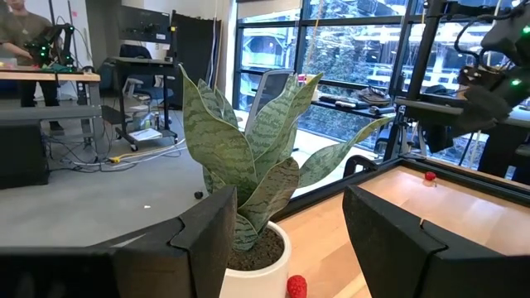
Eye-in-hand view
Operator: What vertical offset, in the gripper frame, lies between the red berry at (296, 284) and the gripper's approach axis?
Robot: down 7.6 in
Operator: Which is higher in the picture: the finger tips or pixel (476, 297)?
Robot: the finger tips
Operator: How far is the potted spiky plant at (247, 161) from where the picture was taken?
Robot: about 8.0 in
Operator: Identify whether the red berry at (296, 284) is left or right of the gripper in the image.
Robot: right
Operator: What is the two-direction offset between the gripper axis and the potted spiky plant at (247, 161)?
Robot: left 1.0 in; down 0.8 in
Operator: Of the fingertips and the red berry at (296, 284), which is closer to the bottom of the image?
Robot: the red berry at (296, 284)
